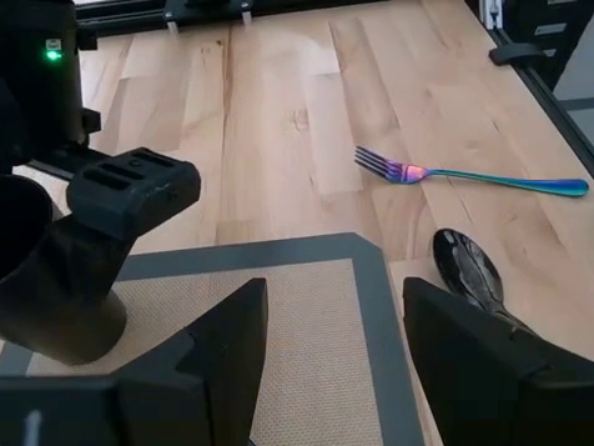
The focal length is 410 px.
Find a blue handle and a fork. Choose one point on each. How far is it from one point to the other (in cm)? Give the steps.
Blue handle: at (570, 186), depth ~ 35.0 cm
Fork: at (404, 174), depth ~ 37.3 cm
Difference in the image plane ~ 14.1 cm
Depth difference = 37.3 - 35.0 = 2.3 cm
Straight-line distance = sqrt(difference in the image plane**2 + depth difference**2) = sqrt(14.1**2 + 2.3**2) = 14.3 cm
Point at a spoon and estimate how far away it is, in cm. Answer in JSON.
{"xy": [468, 272], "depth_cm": 28.9}
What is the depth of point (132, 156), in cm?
18.5
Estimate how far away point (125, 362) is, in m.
0.289
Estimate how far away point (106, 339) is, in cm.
28.6
